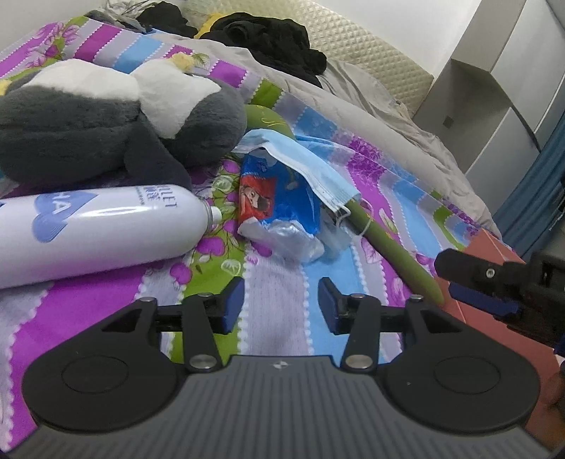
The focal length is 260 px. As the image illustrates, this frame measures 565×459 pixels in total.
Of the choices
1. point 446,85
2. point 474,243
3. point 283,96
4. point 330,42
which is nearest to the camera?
point 474,243

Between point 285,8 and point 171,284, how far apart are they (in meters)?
1.77

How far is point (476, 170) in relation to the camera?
5.157ft

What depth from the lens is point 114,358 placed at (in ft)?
0.17

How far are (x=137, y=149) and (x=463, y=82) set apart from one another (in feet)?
7.64

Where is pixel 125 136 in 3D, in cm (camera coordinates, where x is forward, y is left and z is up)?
(19.1, 13.4, 7.3)

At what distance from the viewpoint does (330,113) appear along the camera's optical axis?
1.676 ft

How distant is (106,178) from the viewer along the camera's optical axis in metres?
0.20

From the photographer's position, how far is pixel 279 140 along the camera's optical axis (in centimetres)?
31.5

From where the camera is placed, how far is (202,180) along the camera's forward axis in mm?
272

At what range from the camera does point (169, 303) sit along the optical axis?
0.17 m

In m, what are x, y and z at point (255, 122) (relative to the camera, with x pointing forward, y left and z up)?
(0.398, 0.042, 0.156)

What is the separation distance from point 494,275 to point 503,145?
2.13 m

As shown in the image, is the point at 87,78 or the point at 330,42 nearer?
the point at 87,78

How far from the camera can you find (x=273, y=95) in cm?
47.2

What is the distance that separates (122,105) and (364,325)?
0.23 m

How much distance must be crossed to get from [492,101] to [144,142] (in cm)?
225.1

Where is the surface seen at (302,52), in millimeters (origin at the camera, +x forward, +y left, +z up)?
(785, -73, 590)

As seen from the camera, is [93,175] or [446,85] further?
[446,85]

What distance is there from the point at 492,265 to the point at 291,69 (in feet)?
2.62

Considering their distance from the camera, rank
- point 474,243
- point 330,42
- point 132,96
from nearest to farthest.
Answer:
point 132,96 < point 474,243 < point 330,42

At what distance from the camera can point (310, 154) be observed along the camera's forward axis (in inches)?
11.87

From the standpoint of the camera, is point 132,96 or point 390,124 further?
point 390,124
